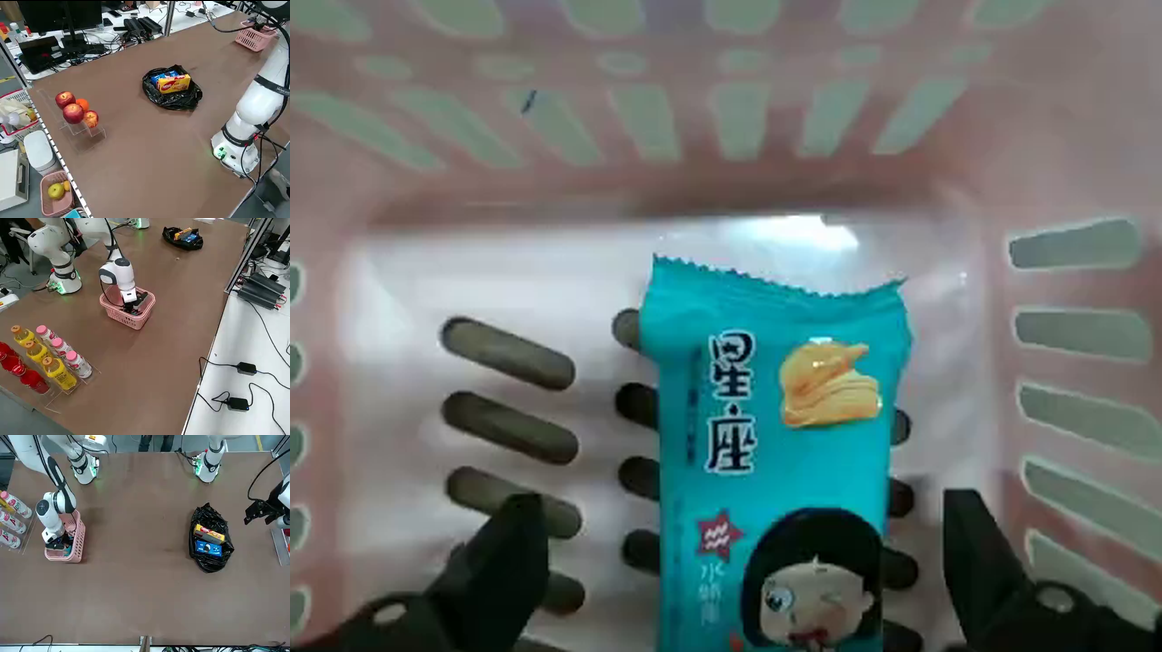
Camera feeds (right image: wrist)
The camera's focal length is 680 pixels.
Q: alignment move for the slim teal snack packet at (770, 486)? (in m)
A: right by 0.005 m; up by 0.013 m
